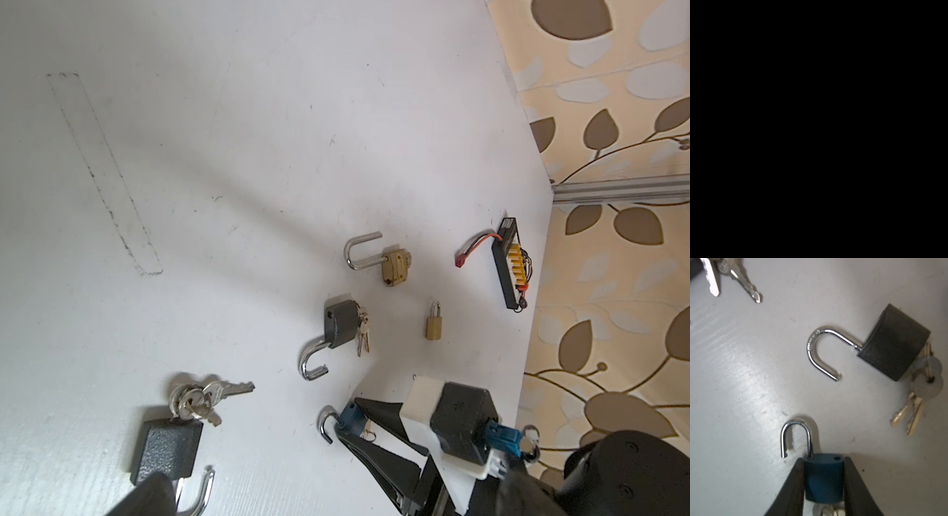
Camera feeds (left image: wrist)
Is the black padlock at (166,452) beyond where the jaws end up after a 3 cm advance along their pointing direction? True or false? Answer: true
Along the approach axis, how far is the small brass padlock at (434,323) ahead of the jaws? Answer: 29.1 cm
Must the end effector translate rightward to align with the small brass padlock at (434,323)? True or false? Answer: true
I need to line up with the black padlock at (166,452). How far sideways? Answer: left by 8.9 cm
